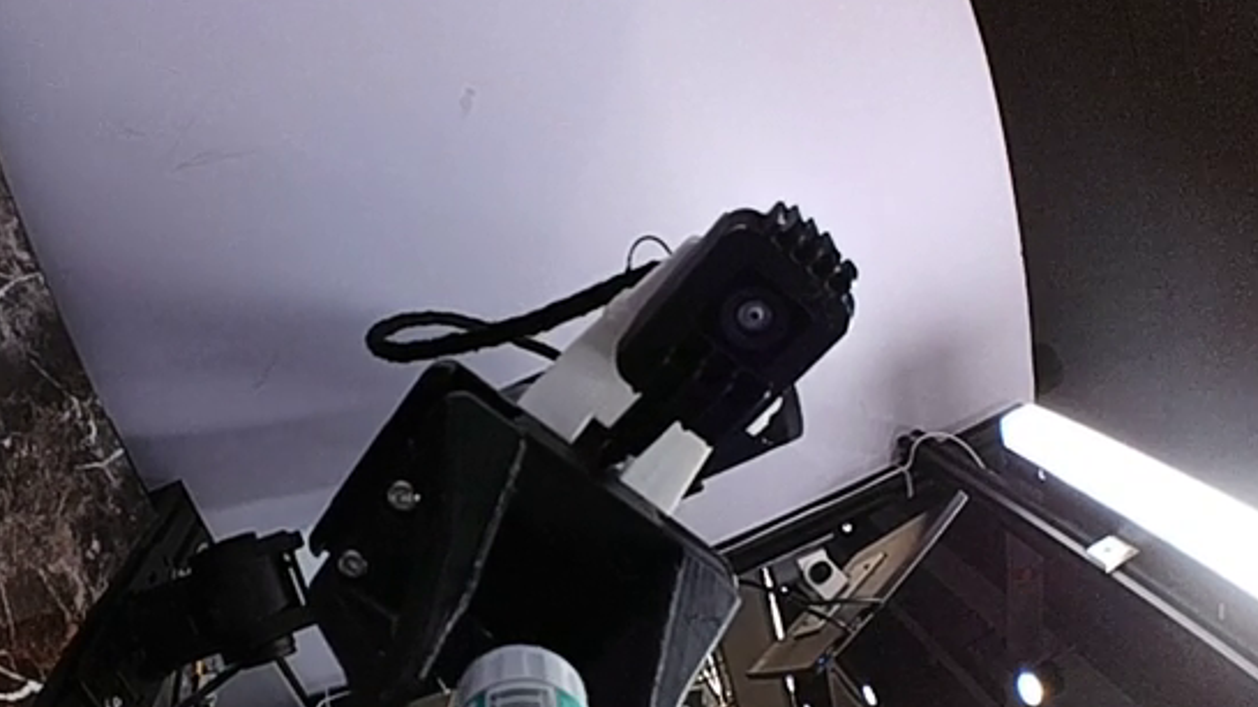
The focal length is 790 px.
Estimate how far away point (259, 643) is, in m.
0.487
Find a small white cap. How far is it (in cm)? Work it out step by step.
Position in the image: (520, 661)
Edges: (465, 673), (581, 679)
Size in the image = √((581 - 465)² + (679 - 673)²) = 116 px
Physical size ≈ 1.9 cm
Depth = focal length · physical size / size in the image = 790 · 1.9 / 116 = 12.9 cm
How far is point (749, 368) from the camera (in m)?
0.178
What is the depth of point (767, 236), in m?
0.165
